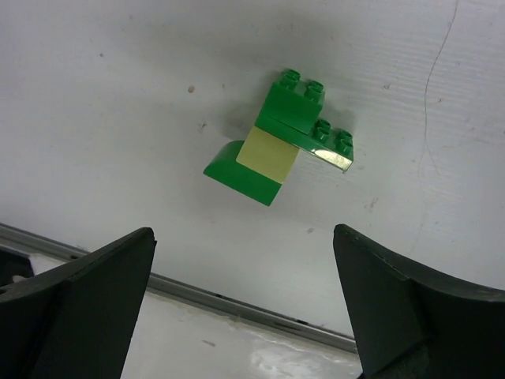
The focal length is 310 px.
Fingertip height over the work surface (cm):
9.7
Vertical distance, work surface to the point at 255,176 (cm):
4.6
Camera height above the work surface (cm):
21.0
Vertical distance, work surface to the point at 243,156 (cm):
4.5
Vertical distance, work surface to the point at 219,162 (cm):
4.5
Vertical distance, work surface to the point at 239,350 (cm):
0.0
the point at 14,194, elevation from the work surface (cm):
0.0
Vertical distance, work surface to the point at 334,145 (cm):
2.4
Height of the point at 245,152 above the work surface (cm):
4.4
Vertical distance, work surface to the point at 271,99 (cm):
3.1
